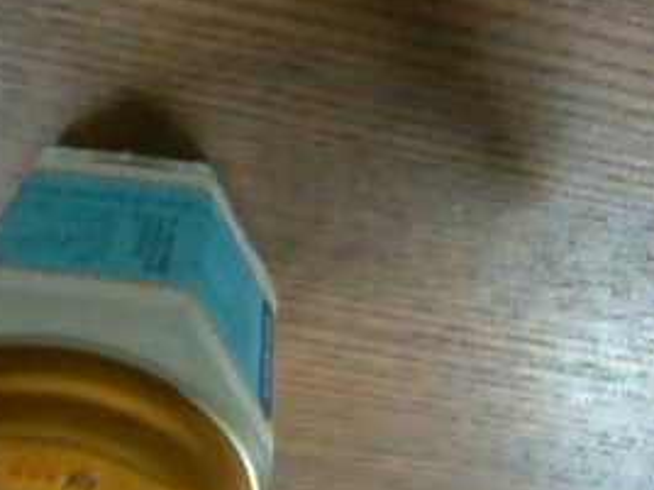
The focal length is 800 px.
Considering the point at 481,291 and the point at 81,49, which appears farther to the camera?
the point at 481,291

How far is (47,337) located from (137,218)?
2.3 cm

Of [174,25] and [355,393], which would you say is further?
[355,393]

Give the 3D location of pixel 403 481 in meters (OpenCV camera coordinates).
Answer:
(0.013, 0.041, 0.142)

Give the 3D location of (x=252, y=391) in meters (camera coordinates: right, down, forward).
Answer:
(-0.008, 0.016, 0.089)

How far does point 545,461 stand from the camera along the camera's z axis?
140 millimetres

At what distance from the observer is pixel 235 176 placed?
110 millimetres

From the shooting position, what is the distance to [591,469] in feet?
0.464

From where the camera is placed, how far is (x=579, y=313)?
12.3cm

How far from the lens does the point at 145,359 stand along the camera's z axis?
2.92 inches

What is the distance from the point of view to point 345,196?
112 millimetres

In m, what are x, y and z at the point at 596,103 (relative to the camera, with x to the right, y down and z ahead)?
(0.036, -0.019, 0.105)

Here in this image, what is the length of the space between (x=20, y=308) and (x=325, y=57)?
49 millimetres

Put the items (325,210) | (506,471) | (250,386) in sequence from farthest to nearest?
1. (506,471)
2. (325,210)
3. (250,386)

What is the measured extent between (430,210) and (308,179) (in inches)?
0.71

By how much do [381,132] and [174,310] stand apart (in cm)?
4.1

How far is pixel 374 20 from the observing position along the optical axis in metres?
0.098

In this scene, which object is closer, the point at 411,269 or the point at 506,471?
the point at 411,269

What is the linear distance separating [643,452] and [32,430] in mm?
109

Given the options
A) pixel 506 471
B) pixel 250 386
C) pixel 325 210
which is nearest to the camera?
pixel 250 386

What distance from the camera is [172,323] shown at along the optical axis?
80 mm

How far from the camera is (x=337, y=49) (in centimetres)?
10.0
